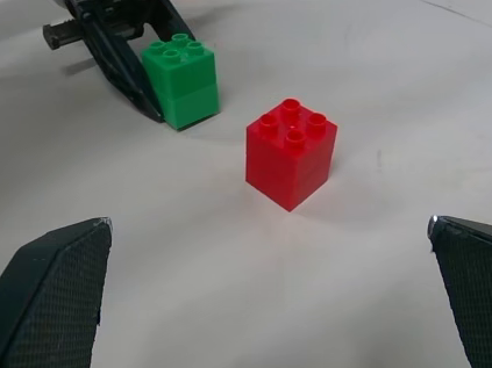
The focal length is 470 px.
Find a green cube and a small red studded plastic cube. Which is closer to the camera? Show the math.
Green cube: pixel (179, 64), depth: about 23.8 cm
Small red studded plastic cube: pixel (291, 142), depth: about 19.7 cm
Comparison: 19.7 < 23.8
Closer to the camera: small red studded plastic cube
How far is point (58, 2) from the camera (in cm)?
27.8
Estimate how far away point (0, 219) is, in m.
0.22
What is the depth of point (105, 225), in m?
0.10
